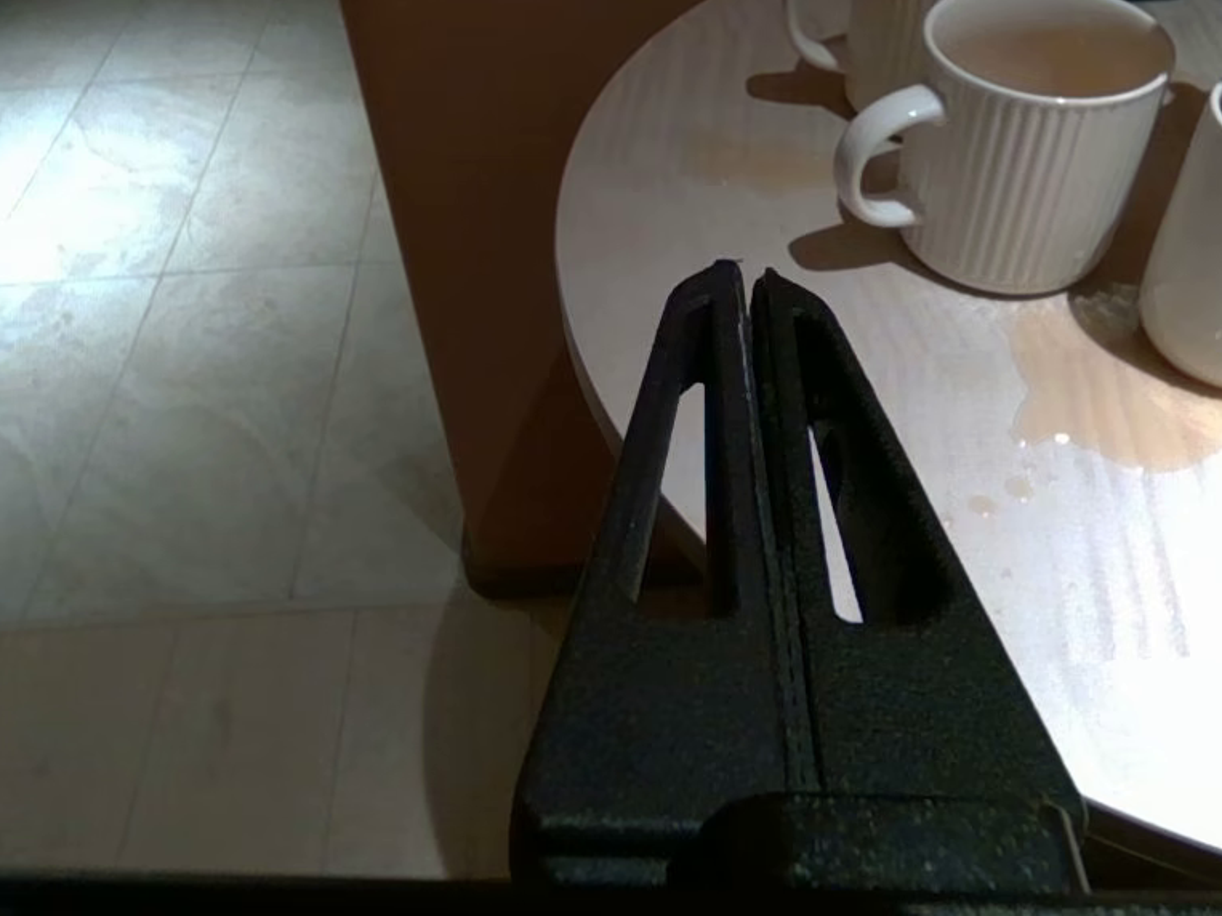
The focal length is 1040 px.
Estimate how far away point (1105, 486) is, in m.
0.366
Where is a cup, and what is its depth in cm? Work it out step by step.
Position in the image: (1025, 117)
Opposite edges: (909, 85), (1131, 181)
Apparent size = sqrt((1131 - 909)^2 + (181 - 85)^2) = 242 px
Physical size: about 9.2 cm
Depth = focal length * physical size / apparent size = 1040 * 9.2 / 242 = 39.5 cm
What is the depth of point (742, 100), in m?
0.547
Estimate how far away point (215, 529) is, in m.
1.287
